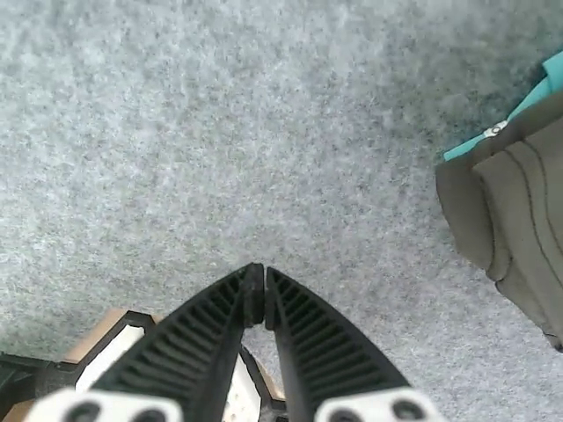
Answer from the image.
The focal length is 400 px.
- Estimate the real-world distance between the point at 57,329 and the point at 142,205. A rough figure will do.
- about 10cm
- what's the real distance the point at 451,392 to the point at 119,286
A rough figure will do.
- about 21cm
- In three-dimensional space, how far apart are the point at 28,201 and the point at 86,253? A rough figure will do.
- about 4cm
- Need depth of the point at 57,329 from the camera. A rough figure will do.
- about 23cm
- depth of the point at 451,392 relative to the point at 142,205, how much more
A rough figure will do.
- about 5cm
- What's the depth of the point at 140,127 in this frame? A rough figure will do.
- about 18cm
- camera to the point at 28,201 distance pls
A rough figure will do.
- about 20cm
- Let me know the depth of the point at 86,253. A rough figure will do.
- about 21cm
